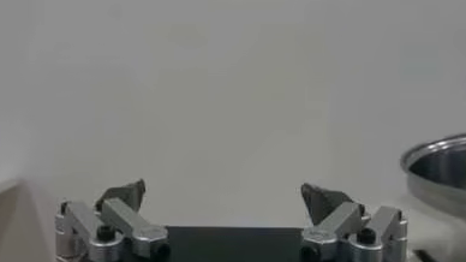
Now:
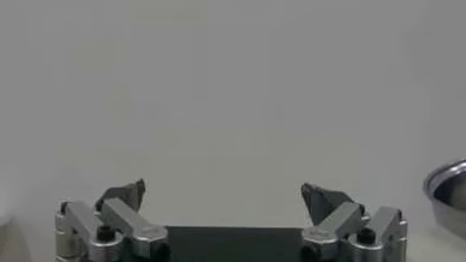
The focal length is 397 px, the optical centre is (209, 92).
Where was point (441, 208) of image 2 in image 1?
[415, 180]
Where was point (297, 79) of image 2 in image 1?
[295, 58]
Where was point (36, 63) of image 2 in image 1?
[45, 34]
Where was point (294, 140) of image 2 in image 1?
[290, 115]
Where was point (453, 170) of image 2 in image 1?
[430, 147]
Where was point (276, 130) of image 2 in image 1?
[273, 106]
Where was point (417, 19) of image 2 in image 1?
[415, 3]
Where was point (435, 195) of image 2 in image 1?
[411, 169]
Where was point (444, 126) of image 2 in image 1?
[435, 108]
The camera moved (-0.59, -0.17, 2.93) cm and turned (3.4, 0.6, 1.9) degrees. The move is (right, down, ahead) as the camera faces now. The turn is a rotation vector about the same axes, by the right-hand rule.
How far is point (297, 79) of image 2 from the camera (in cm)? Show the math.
In image 1: (295, 58)
Lens distortion: small
With the camera's turn undone = (295, 58) rotated by (-3.4, -0.6, -1.9) degrees = (290, 79)
Parallax in x = 290 − 297 = -7 px, too small to triangulate
Estimated depth ≈ 64.4 cm
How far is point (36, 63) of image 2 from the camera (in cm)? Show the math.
In image 1: (45, 34)
Lens distortion: small
With the camera's turn undone = (45, 34) rotated by (-3.4, -0.6, -1.9) degrees = (40, 63)
Parallax in x = 40 − 36 = 4 px, too small to triangulate
Estimated depth ≈ 67.1 cm
